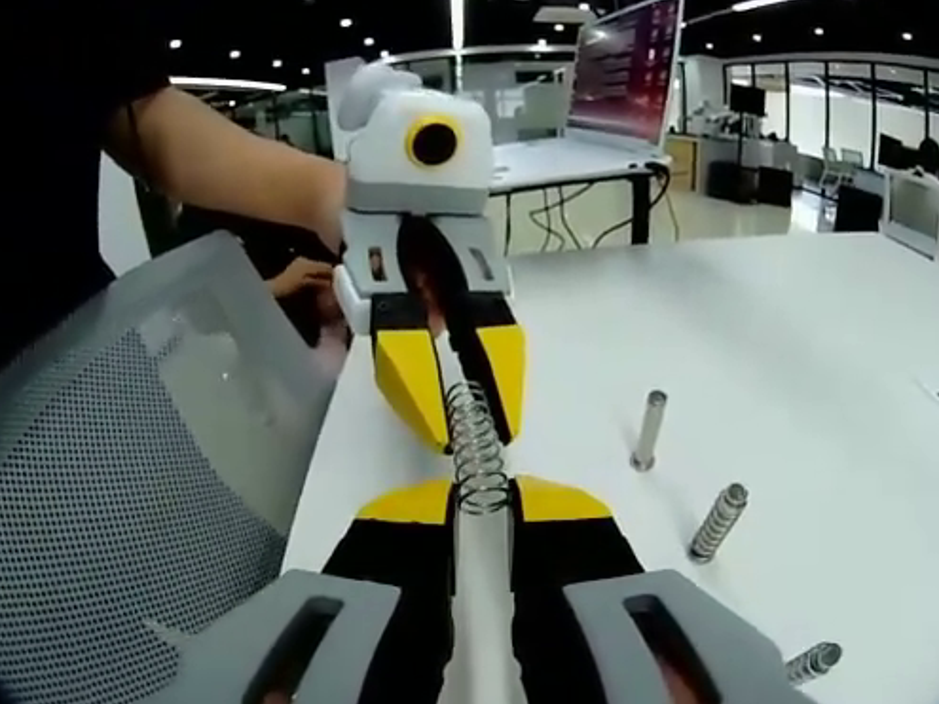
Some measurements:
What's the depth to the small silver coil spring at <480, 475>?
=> 4.7 inches from the camera.
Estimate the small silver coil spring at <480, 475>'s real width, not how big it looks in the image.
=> I'd put it at 0.7 inches.
